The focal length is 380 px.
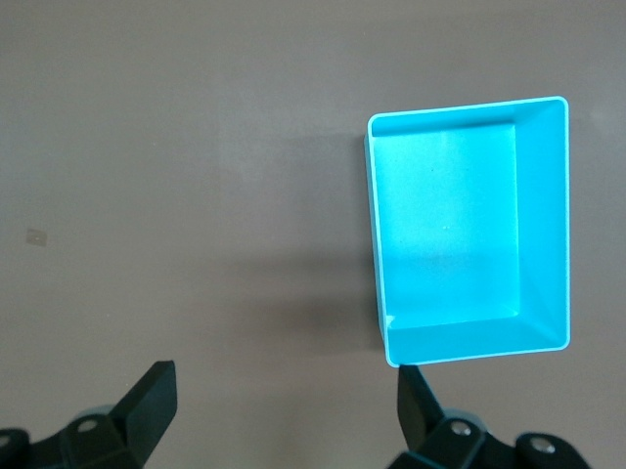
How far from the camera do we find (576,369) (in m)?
0.602

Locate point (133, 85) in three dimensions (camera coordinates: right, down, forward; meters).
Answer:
(-0.258, -0.214, 0.533)

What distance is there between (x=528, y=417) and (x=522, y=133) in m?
0.453

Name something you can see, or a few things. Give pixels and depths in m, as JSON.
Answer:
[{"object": "box", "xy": [542, 225], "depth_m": 0.509}]

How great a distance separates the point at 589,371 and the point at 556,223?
0.296 metres

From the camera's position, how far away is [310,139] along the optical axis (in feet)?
1.793

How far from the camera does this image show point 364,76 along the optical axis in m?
0.536

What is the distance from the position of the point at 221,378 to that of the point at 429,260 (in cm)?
37.2

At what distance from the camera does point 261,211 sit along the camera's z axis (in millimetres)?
560

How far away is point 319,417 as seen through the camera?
0.606 metres

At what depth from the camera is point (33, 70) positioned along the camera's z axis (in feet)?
1.732

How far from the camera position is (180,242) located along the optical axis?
0.564m

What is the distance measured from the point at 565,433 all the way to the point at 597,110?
1.681 feet

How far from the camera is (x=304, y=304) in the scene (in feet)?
1.903

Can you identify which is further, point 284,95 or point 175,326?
point 175,326

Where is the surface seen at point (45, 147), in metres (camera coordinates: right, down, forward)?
(-0.390, -0.129, 0.542)

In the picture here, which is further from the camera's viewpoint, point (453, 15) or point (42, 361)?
point (42, 361)
